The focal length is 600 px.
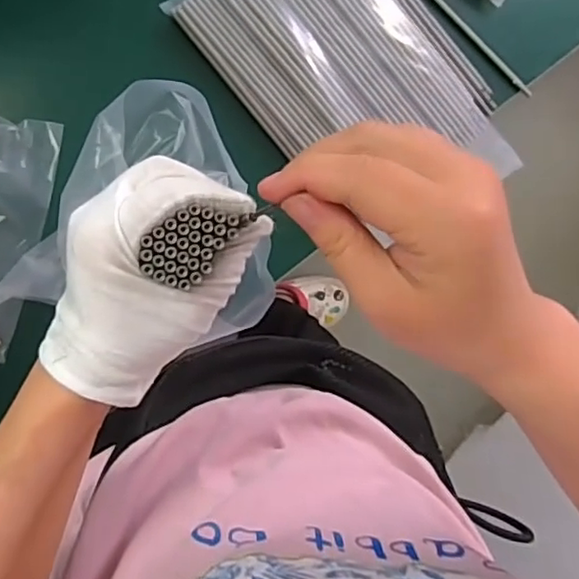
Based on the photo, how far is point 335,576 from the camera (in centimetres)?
27.2

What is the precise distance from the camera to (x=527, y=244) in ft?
6.356

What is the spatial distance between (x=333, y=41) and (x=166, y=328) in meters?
0.366

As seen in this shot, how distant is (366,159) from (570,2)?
53.3cm

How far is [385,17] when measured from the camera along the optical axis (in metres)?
0.543

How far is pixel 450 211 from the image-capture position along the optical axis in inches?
8.16

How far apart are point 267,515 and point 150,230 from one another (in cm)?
16.3

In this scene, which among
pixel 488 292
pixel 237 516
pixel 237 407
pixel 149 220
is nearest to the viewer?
pixel 488 292

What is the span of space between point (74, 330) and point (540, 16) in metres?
0.562

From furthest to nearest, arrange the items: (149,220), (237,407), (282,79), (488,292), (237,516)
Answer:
(282,79) → (237,407) → (237,516) → (149,220) → (488,292)

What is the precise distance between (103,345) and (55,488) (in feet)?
0.242

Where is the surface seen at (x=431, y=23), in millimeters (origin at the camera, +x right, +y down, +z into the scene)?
(135, -256, 563)

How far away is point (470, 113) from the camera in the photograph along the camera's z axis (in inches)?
22.58

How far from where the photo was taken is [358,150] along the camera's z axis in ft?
0.735

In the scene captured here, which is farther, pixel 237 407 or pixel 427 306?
pixel 237 407

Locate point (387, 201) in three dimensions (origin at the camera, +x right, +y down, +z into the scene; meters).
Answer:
(0.033, -0.032, 0.213)

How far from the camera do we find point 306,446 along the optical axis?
0.403 metres

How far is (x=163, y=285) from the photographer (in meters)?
0.262

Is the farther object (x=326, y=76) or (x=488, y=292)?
(x=326, y=76)

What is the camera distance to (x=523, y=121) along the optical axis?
70.65 inches

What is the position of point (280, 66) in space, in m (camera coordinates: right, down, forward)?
(-0.008, -0.201, 0.515)

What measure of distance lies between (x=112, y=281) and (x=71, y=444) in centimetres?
8.3

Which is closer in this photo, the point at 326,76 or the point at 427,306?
the point at 427,306
